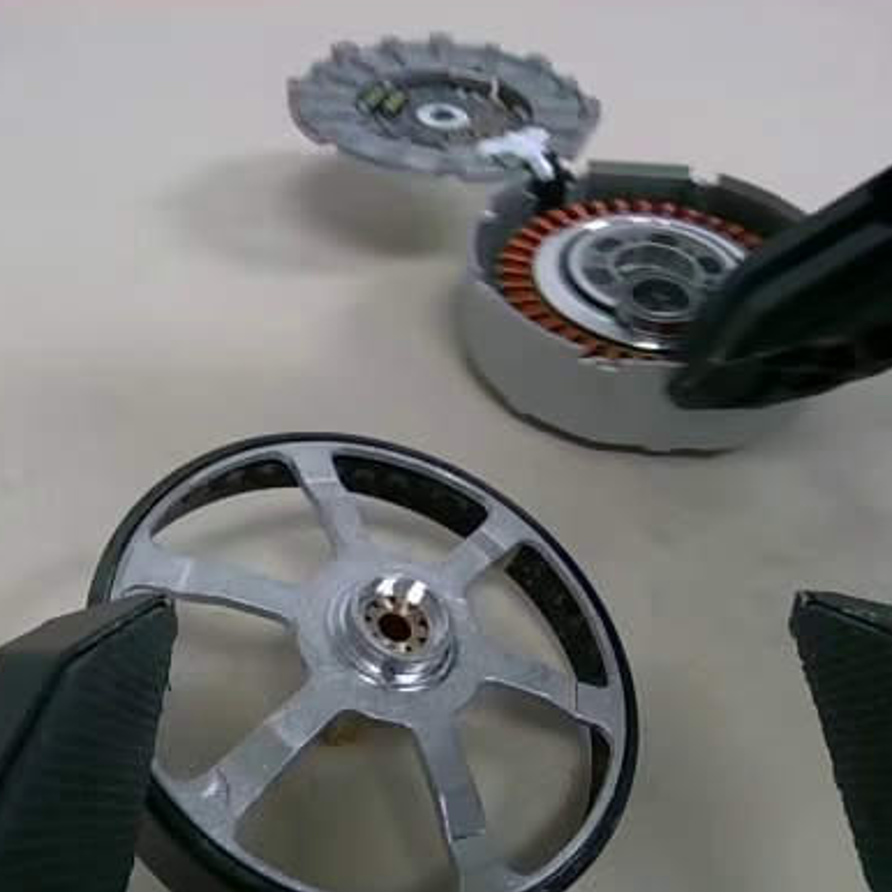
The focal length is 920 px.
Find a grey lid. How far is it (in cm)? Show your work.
Pixel: (403, 105)
Opposite edges: (290, 81), (593, 129)
Apparent size = √((593 - 290)² + (129 - 81)²) = 307 px
True size ≈ 8.7 cm
Depth = focal length · true size / apparent size = 920 · 8.7 / 307 = 26.1 cm
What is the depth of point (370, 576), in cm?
13.3
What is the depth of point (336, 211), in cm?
27.6
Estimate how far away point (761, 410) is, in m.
0.202
